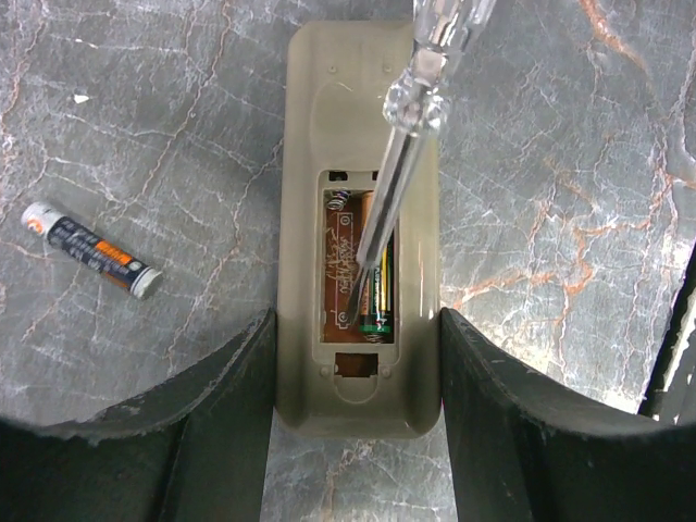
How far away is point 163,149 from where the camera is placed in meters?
0.157

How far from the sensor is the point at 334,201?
137 millimetres

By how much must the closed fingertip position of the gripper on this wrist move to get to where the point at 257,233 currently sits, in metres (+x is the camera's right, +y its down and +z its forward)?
(-0.034, -0.028, 0.009)

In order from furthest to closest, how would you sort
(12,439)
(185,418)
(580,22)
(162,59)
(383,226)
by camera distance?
(580,22) → (162,59) → (383,226) → (185,418) → (12,439)

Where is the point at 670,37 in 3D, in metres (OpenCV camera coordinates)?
(0.137, -0.095, 0.193)

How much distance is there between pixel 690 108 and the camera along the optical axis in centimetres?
19.0

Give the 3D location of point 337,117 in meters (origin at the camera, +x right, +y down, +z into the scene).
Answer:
(-0.003, -0.042, 0.137)

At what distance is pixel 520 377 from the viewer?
3.53 inches

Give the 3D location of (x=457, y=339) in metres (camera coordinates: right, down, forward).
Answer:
(0.027, 0.019, 0.115)

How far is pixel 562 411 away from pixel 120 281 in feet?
0.427

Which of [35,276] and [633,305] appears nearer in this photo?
[35,276]

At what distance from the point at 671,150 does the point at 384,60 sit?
0.131m

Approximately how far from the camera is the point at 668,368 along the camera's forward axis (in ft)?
0.566

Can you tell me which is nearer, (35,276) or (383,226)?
(383,226)

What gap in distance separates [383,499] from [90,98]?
162 millimetres

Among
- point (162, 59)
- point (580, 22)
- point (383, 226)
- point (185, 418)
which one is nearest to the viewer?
point (185, 418)

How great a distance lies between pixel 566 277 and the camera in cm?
17.1

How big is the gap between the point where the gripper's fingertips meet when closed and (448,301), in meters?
0.035

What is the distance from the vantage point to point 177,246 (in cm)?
15.4

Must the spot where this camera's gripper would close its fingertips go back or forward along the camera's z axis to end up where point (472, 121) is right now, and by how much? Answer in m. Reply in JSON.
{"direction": "forward", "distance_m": 0.025}

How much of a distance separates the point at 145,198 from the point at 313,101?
0.208 feet

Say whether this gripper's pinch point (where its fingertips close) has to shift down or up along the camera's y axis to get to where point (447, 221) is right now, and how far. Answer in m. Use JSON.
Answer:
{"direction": "up", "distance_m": 0.033}

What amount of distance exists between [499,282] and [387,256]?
0.182 ft

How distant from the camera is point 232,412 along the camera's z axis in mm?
74

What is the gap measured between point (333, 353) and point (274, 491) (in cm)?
5.4

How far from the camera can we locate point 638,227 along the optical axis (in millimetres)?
179

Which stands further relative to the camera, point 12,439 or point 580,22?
point 580,22
